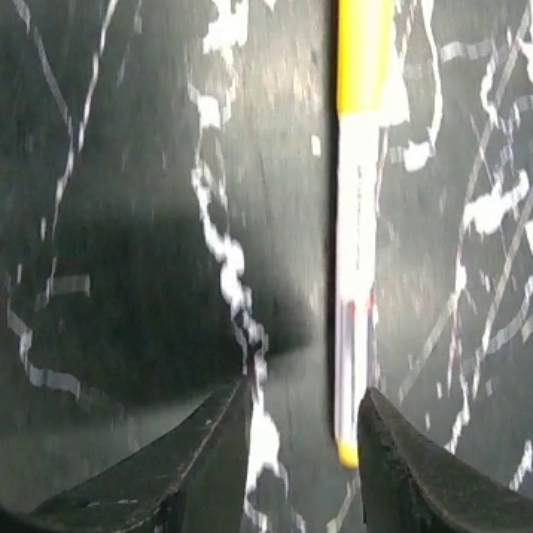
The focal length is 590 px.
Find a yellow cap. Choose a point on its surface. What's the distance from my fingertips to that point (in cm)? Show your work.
Where the fingertips would meet: at (301, 393), depth ≈ 14.9 cm
Yellow cap: at (356, 9), depth ≈ 13.4 cm
Ahead = object depth − fingertip depth = 13.4 − 14.9 = -1.5 cm
Right of the fingertips ≈ 1.3 cm
Down from the fingertips ≈ -9.0 cm
Distance = √(ahead² + right² + down²) = √((-1.5)² + 1.3² + (-9.0)²) = 9.2 cm
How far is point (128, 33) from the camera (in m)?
0.13
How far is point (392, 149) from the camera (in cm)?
15.7
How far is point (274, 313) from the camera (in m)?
0.17
